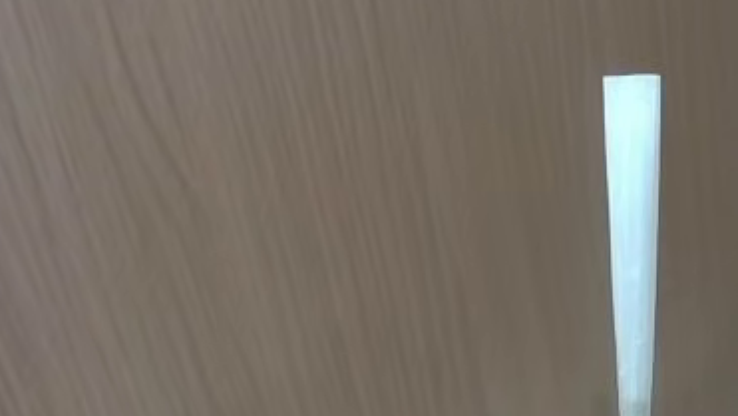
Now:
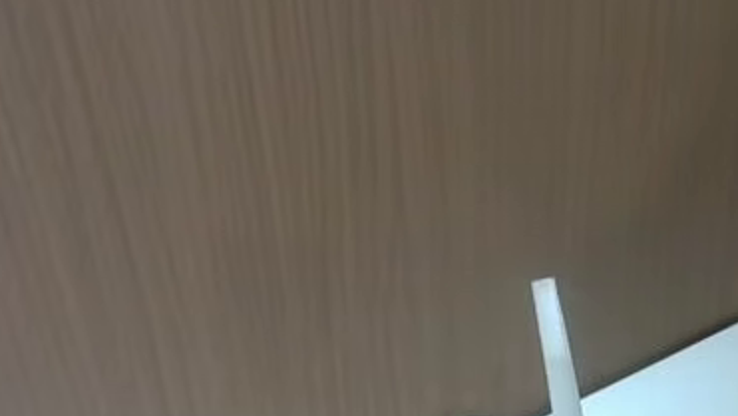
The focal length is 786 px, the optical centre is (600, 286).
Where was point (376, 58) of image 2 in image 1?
[448, 285]
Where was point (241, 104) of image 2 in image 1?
[335, 352]
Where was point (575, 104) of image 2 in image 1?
hidden
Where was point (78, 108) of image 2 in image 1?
[201, 387]
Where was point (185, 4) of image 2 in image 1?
[281, 282]
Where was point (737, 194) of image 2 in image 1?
out of view
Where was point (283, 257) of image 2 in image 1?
out of view
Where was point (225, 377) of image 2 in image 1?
out of view
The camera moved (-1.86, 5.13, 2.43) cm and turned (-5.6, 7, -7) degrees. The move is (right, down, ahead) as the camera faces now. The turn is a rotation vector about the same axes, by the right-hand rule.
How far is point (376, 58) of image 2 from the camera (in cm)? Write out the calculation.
Same point in image 1: (448, 285)
Lens distortion: small
Corrected for the turn = (448, 285) rotated by (5.6, -7, 7) degrees = (350, 181)
Disparity in y = 181 - 58 = 123 px
Pixels from centre = 181 - 286 = -105 px
Depth = (focal length * move down - pixels from centre * move ahead) / disparity = (786 * 5.13 - (-105) * 2.43) / 123 = (4032.18 - (-255.15)) / 123 = 4287.33 / 123 = 34.9 cm
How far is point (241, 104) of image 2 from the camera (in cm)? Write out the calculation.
Same point in image 1: (335, 352)
Lens distortion: small
Corrected for the turn = (335, 352) rotated by (5.6, -7, 7) degrees = (222, 236)
Disparity in y = 236 - 104 = 132 px
Pixels from centre = 236 - 286 = -50 px
Depth = (focal length * move down - pixels from centre * move ahead) / disparity = (786 * 5.13 - (-50) * 2.43) / 132 = (4032.18 - (-121.5)) / 132 = 4153.68 / 132 = 31.5 cm
